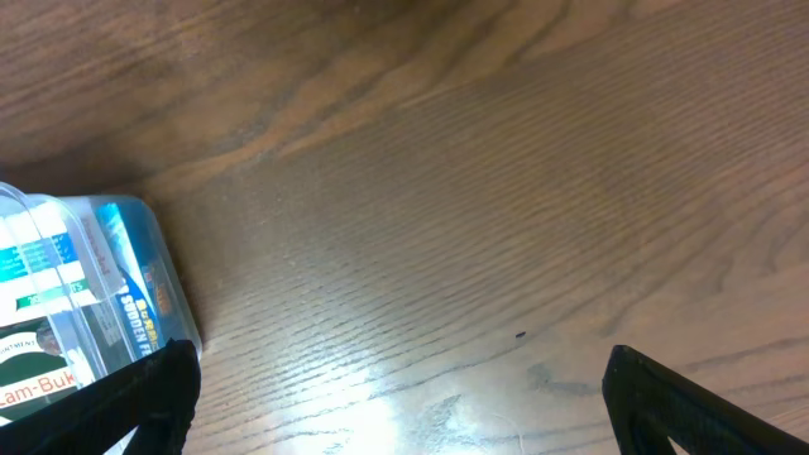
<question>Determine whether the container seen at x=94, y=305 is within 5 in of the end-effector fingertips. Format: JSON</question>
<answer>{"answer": false}</answer>
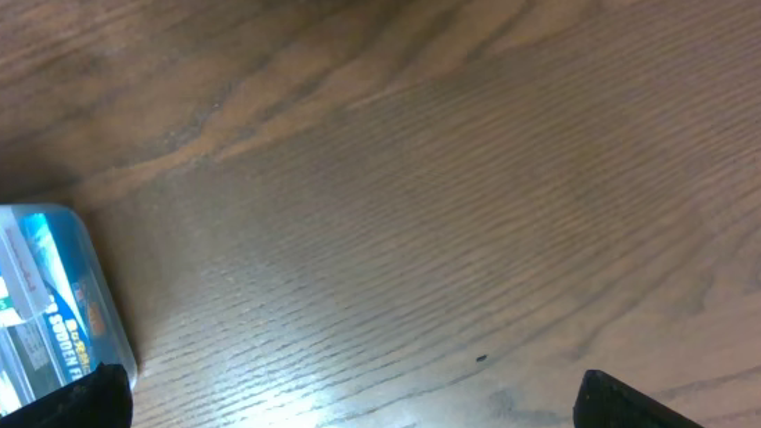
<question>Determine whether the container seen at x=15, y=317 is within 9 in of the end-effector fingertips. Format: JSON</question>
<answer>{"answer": true}</answer>
